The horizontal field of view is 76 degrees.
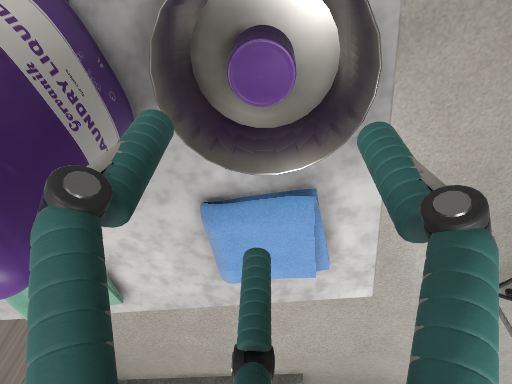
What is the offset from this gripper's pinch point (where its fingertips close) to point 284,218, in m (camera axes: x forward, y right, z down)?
(0.266, 0.032, 0.032)

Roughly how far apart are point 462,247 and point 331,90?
26.6 centimetres

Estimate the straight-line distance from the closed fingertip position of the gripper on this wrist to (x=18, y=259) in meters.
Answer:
0.151

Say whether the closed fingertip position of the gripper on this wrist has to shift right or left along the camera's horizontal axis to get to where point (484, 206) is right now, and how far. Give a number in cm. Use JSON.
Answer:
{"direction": "right", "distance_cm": 4.8}

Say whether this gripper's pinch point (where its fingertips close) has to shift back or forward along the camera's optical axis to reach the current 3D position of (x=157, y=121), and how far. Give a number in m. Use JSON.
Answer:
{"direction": "back", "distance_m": 0.020}

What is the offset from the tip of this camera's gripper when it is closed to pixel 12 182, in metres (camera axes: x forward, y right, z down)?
(0.053, -0.139, -0.005)

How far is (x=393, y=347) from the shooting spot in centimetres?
249.6

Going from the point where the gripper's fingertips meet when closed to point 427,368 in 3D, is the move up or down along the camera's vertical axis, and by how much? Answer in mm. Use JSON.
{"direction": "down", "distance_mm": 31}

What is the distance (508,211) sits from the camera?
5.214 ft

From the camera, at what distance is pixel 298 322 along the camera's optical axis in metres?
2.310

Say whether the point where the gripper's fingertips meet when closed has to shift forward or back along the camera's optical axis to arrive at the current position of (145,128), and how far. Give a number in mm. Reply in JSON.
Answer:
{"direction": "back", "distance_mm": 26}

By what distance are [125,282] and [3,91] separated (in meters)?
0.400

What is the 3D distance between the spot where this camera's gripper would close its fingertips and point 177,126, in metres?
0.182

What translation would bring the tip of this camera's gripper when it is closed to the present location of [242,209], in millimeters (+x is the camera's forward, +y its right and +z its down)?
(263, -19, 21)

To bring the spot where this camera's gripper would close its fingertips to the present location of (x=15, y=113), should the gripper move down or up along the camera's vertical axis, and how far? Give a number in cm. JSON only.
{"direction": "up", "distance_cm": 4.7}

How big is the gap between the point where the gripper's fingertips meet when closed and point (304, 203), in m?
0.255

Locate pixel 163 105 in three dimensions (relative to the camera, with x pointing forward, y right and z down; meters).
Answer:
(0.273, -0.078, -0.073)

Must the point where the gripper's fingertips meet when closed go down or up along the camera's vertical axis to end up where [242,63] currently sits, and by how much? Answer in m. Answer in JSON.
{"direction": "up", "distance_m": 0.102}

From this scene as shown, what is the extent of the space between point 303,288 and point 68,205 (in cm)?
49.1

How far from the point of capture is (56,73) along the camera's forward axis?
234 millimetres
